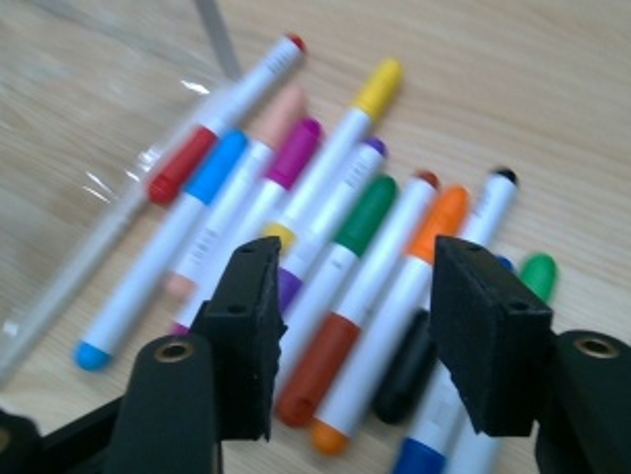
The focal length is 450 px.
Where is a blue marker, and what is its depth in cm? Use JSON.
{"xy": [104, 338], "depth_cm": 18.9}
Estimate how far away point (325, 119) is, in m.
0.26
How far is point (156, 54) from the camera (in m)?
0.29
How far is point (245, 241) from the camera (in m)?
0.21
